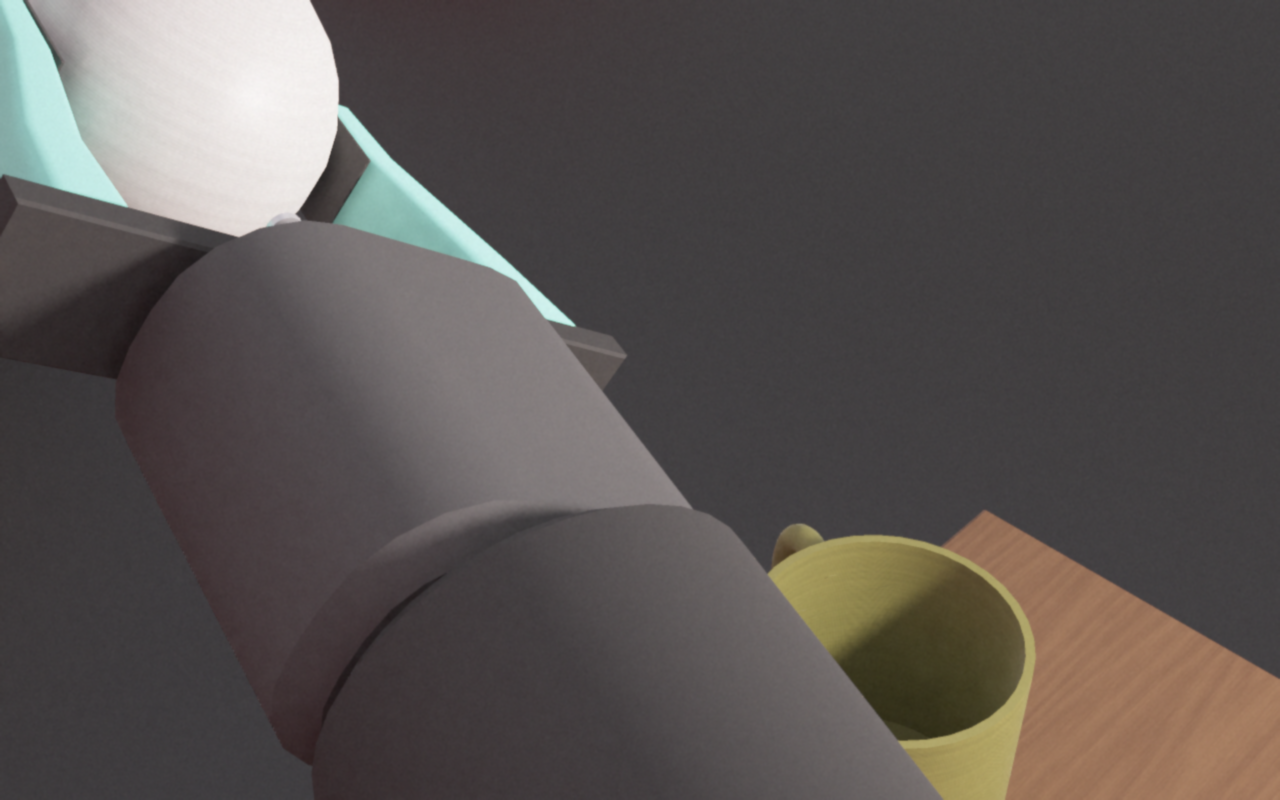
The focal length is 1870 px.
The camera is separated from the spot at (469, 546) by 0.20 m.
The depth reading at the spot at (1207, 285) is 1.98 m.
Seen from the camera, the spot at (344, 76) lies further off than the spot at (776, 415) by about 0.48 m.
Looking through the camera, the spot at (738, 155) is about 2.16 m away.
